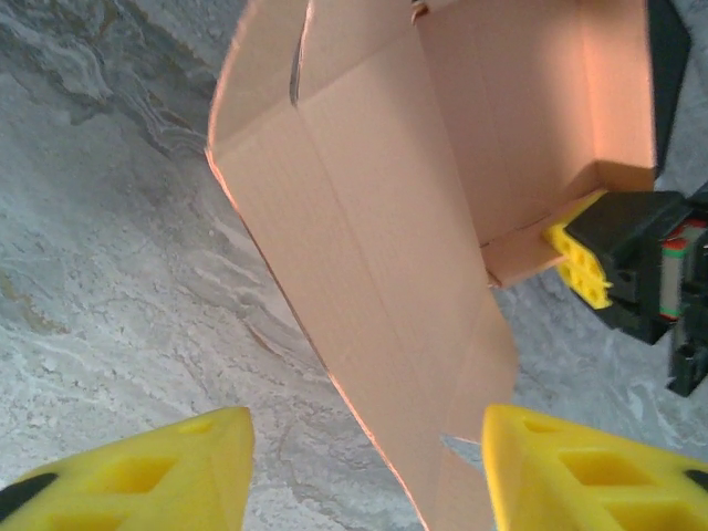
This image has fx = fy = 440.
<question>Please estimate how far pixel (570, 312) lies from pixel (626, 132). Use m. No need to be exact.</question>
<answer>Roughly 0.16 m.</answer>
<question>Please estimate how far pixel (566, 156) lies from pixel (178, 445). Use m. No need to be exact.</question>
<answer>Roughly 0.28 m.</answer>
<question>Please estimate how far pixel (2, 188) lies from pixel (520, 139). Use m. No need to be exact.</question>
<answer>Roughly 0.26 m.</answer>
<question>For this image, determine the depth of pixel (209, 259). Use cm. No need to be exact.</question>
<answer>Roughly 21 cm.</answer>
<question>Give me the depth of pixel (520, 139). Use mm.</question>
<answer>Roughly 259 mm.</answer>
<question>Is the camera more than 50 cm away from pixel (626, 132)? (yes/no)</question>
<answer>No.</answer>
